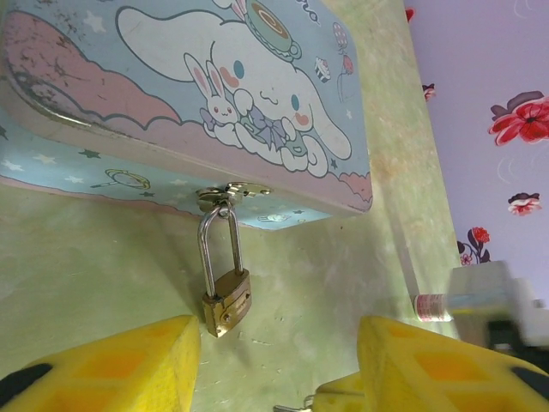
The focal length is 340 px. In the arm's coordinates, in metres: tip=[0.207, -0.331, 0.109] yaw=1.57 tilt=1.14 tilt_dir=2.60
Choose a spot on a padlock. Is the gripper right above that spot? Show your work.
Padlock: at (227, 296)
Where the gripper would land: (127, 319)
Offset right in the image ~ 0.039 m
Offset up in the image ~ 0.013 m
Image right, in the arm's axes = (cos(yaw), sin(yaw)) = (cos(1.57), sin(1.57)) = (0.001, 1.000)
Image up, in the arm's axes = (-sin(yaw), cos(yaw)) = (-1.000, 0.001)
Move = offset right * image right + offset up * image up = 0.039 * (0.001, 1.000) + 0.013 * (-1.000, 0.001) = (-0.013, 0.039) m
New position = tip + move = (0.207, -0.331) + (-0.013, 0.039) = (0.194, -0.292) m
Length of the move = sqrt((-0.013)**2 + 0.039**2) = 0.041 m
Lined up (within 0.02 m)? 0.041 >= 0.02, so no
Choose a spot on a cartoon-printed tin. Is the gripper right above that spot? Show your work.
Cartoon-printed tin: at (147, 103)
Where the gripper would land: (127, 319)
Offset right in the image ~ -0.040 m (measured in the arm's xy plane; from this camera angle, the point appears right of the landing spot)
Offset up in the image ~ 0.058 m
Image right, in the arm's axes = (cos(yaw), sin(yaw)) = (cos(1.57), sin(1.57)) = (0.001, 1.000)
Image up, in the arm's axes = (-sin(yaw), cos(yaw)) = (-1.000, 0.001)
Move = offset right * image right + offset up * image up = -0.040 * (0.001, 1.000) + 0.058 * (-1.000, 0.001) = (-0.058, -0.040) m
New position = tip + move = (0.207, -0.331) + (-0.058, -0.040) = (0.149, -0.371) m
Length of the move = sqrt((-0.058)**2 + (-0.040)**2) = 0.070 m
Lined up (within 0.02 m)? 0.070 >= 0.02, so no
